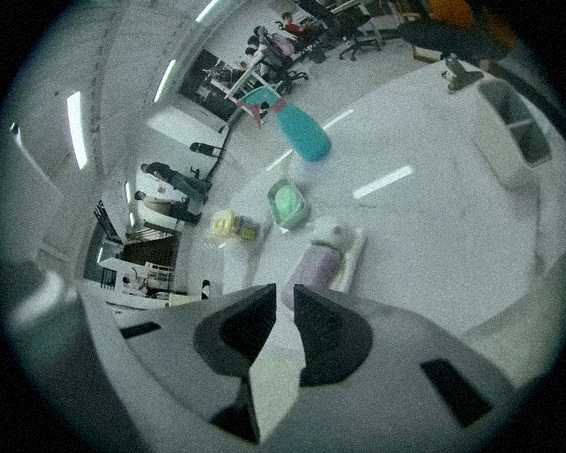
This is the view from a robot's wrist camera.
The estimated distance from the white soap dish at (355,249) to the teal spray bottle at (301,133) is 23.4 cm.
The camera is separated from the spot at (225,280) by 41.3 cm.
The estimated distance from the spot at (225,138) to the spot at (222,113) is 128.3 cm.
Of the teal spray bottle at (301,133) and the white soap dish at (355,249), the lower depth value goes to the white soap dish.
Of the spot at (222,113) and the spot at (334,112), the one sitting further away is the spot at (222,113).
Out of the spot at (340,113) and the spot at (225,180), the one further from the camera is the spot at (225,180).
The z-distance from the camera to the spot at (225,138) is 403.4 cm.
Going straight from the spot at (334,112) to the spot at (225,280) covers 138.5 cm.
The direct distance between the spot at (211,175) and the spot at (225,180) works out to 169.0 cm.
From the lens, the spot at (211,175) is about 357.3 cm away.
